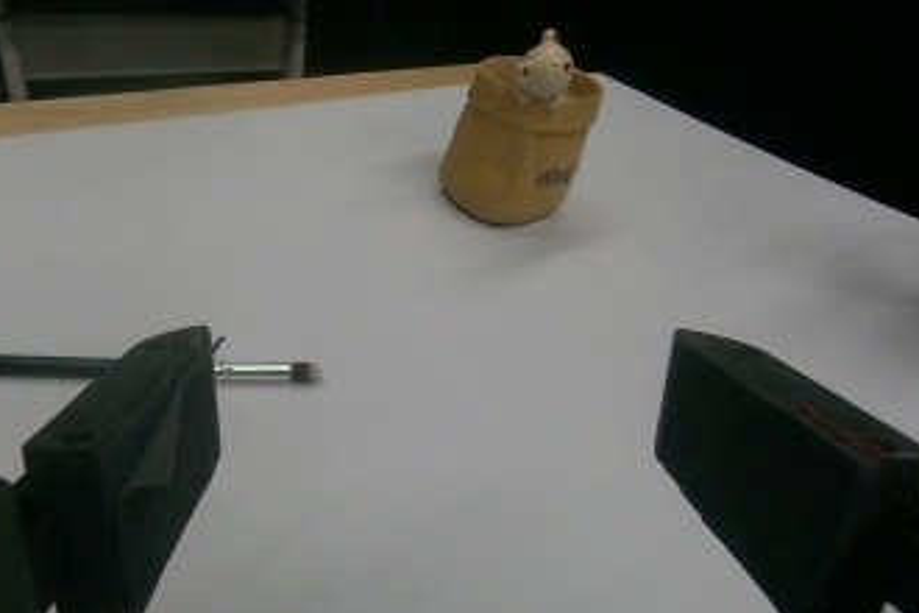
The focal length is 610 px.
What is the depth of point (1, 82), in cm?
147.1
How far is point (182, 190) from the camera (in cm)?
34.3
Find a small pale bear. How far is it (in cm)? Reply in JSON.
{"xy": [544, 65], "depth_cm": 30.3}
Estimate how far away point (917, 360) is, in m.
0.331
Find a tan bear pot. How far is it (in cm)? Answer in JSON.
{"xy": [516, 146], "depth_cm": 33.6}
